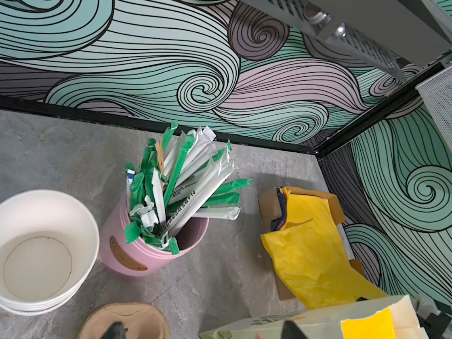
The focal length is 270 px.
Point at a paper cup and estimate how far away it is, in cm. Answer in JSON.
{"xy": [37, 236], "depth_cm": 29.2}
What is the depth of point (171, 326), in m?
0.406
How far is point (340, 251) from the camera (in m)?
0.585
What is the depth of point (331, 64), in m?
0.560
